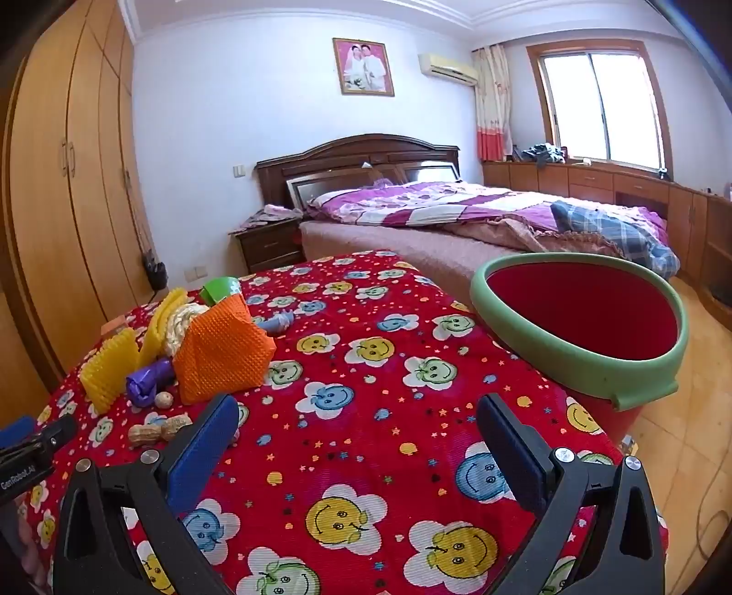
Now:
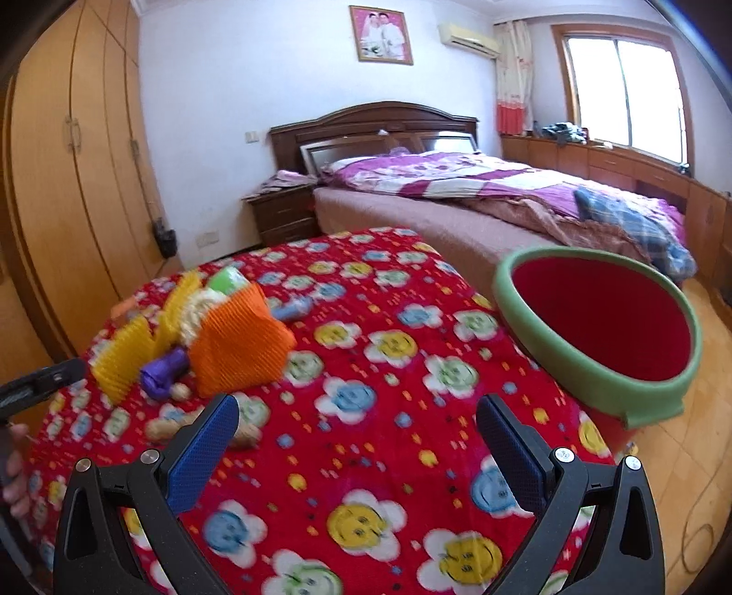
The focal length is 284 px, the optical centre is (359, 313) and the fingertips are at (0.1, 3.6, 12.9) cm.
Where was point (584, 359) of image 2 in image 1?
[568, 346]
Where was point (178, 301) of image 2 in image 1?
[165, 312]
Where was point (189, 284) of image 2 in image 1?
[176, 298]
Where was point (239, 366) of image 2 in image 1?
[222, 372]
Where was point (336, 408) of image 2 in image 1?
[315, 407]
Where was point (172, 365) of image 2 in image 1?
[157, 374]
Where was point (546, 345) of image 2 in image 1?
[527, 338]
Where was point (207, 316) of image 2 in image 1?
[192, 324]
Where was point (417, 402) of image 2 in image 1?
[397, 398]
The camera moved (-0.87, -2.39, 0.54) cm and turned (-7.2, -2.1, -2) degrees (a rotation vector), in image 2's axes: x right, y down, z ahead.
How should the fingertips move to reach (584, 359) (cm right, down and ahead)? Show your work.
Same point in image 1: (568, 346)
Lens distortion: too large to triangulate
Depth by eye ~ 14.0 cm
Right of the camera ~ 14.7 cm
Down from the camera ~ 3.0 cm
Offset = (right, down, depth) - fingertips = (14.7, 3.0, 14.0) - (0.1, 3.6, 12.9) = (14.6, -0.6, 1.1) cm
Would the fingertips close on that exact spot? no
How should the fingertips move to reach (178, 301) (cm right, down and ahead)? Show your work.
Same point in image 1: (165, 312)
Lens distortion: noticeable, but triangulation still works here
With the camera's turn undone = (165, 312) rotated by (7.2, 2.1, 2) degrees = (179, 270)
Disparity in y = 270 - 301 = -31 px
Pixels from centre = 270 - 313 = -43 px
Depth = (focal length * move down - pixels from centre * move ahead) / disparity = (284 * (-2.39) - (-43) * 0.54) / (-31) = (-678.76 - (-23.22)) / (-31) = -655.54 / (-31) = 21.1 cm
Right of the camera ~ -15.8 cm
Down from the camera ~ -1.0 cm
Offset = (right, down, depth) - fingertips = (-15.8, -1.0, 21.1) - (0.1, 3.6, 12.9) = (-15.9, -4.6, 8.2) cm
Would the fingertips close on that exact spot? no
